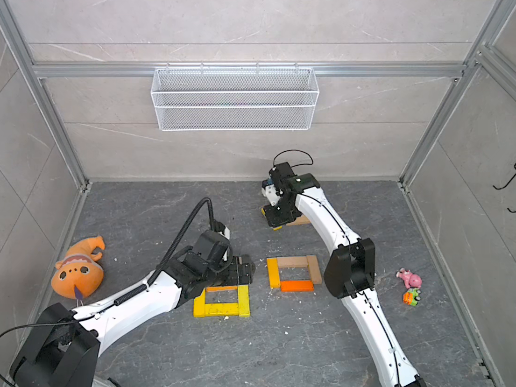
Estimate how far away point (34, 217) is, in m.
0.97
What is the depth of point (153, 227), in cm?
110.6
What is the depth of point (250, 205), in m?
1.16
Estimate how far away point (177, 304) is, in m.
0.61
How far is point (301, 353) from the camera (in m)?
0.85
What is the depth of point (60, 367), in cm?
42.8
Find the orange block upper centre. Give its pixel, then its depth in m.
(294, 285), 0.966 m
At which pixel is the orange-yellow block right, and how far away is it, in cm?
(274, 273), 98.4 cm
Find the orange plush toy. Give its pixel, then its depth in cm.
(79, 276), 88.4 cm
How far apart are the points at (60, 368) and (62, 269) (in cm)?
52.7
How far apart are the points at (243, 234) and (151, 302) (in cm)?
58.1
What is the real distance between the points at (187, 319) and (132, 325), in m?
0.41
